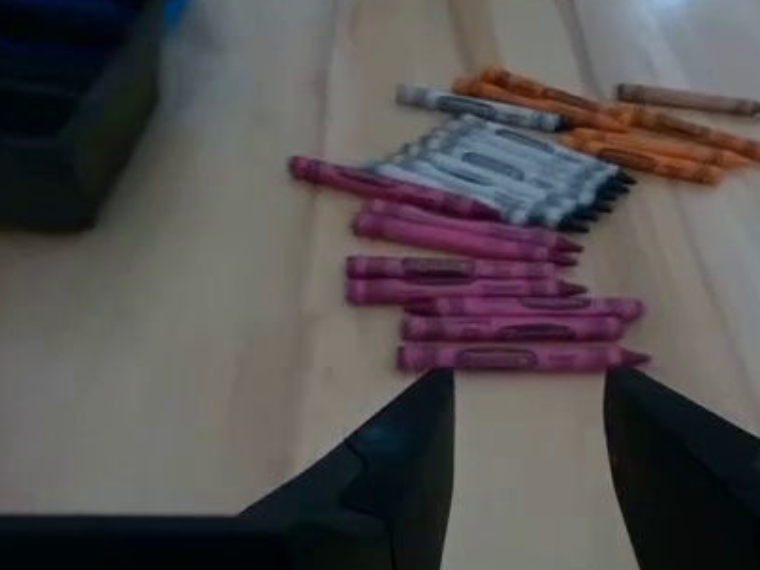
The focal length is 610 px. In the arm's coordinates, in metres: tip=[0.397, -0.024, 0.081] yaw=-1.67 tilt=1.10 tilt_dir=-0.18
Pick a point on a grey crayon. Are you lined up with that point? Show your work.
Grey crayon: pixel (420, 96)
Going straight down, the gripper lands at: (458, 552)
Gap right in the image ≈ -0.025 m
Gap up in the image ≈ 0.212 m
Image right, in the arm's axes = (cos(yaw), sin(yaw)) = (cos(-1.67), sin(-1.67)) = (-0.099, -0.995)
Image up, in the arm's axes = (-sin(yaw), cos(yaw)) = (0.995, -0.099)
Move = gap right * image right + gap up * image up = -0.025 * (-0.099, -0.995) + 0.212 * (0.995, -0.099) = (0.213, 0.004) m
Target = tip + move = (0.397, -0.024) + (0.213, 0.004) = (0.610, -0.020) m
Length of the move = sqrt(0.213^2 + 0.004^2) = 0.213 m
Lined up (within 0.02 m)? 0.213 >= 0.02, so no
